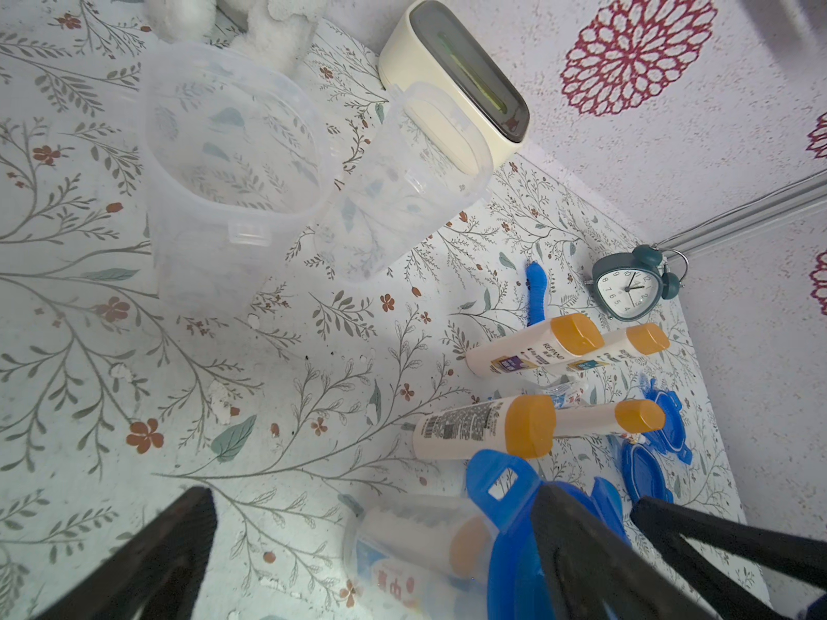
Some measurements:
jaws-to-blue tabbed lid located at column 516, row 586 translation (m; positive means right and down and forward): 0.05, 0.06, 0.01
